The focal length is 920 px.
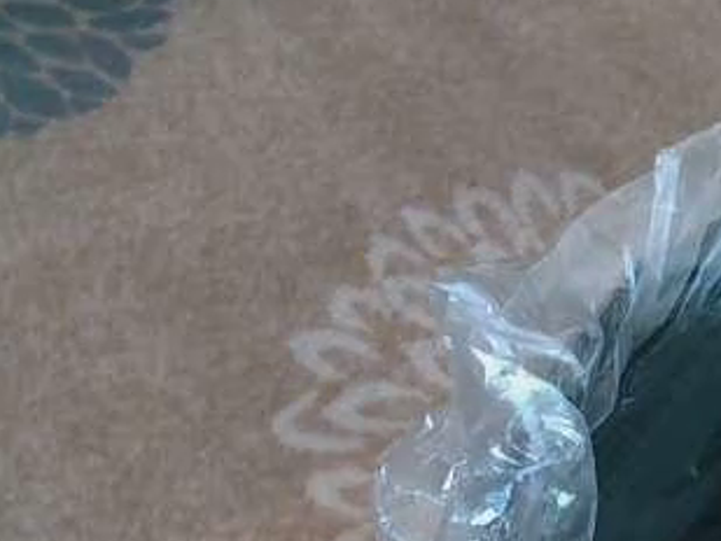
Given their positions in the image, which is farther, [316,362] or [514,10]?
[514,10]

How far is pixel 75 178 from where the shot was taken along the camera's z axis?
2.122 feet

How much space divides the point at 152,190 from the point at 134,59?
13.5cm

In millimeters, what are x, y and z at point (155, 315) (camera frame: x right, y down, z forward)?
(-126, 30, 581)

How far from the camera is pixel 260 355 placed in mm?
569

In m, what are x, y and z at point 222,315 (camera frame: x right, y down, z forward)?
(-0.085, 0.030, 0.586)

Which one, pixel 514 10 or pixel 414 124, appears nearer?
pixel 414 124

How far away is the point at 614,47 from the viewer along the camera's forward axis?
2.645 feet

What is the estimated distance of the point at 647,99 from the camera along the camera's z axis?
2.518 ft

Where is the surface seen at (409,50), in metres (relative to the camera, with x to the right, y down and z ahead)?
(0.041, -0.176, 0.772)

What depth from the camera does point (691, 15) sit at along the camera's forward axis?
2.797 ft

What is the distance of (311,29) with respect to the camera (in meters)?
0.78

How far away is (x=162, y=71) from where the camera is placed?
72.5 centimetres

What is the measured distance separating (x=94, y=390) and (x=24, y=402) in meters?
0.04

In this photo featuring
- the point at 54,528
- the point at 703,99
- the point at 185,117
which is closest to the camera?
the point at 54,528

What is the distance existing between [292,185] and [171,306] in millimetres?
133

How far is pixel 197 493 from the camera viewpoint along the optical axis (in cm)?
50.6

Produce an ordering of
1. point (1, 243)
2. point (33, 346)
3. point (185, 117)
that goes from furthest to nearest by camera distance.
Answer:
1. point (185, 117)
2. point (1, 243)
3. point (33, 346)

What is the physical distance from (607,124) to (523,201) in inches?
4.74

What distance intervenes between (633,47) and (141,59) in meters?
0.41

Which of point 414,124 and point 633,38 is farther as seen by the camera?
point 633,38

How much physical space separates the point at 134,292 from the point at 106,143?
134 mm

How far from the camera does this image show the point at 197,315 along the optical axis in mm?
584
